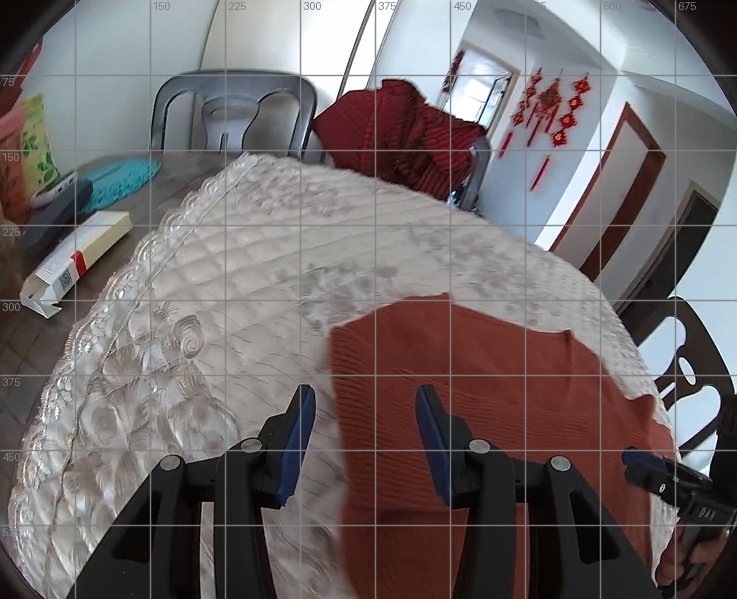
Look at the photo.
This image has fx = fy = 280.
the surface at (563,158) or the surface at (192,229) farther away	The surface at (563,158).
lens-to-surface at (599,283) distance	2173 mm.
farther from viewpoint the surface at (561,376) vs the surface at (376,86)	The surface at (376,86).
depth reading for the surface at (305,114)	489 mm.
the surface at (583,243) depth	2074 mm.
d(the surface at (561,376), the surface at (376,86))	1108 mm.
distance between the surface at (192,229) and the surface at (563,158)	2575 mm.
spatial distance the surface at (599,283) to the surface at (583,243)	491 mm.
